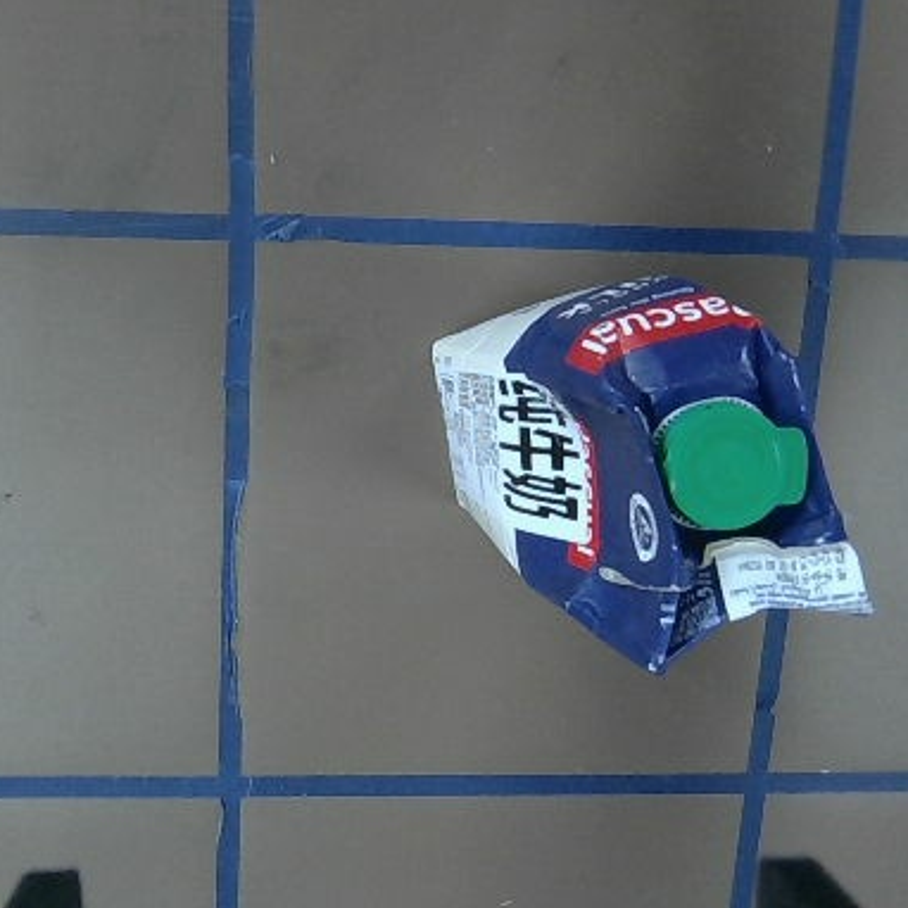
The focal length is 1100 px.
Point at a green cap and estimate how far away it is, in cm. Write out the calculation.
Pixel: (730, 467)
Edge pixels: (666, 484), (804, 438)
Span in pixels = √((804 - 666)² + (484 - 438)²) = 145 px
Actual span ≈ 3.5 cm
Depth = focal length · actual span / span in pixels = 1100 · 3.5 / 145 = 26.6 cm
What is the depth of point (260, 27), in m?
0.41
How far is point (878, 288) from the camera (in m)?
0.45
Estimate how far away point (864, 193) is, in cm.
43.9
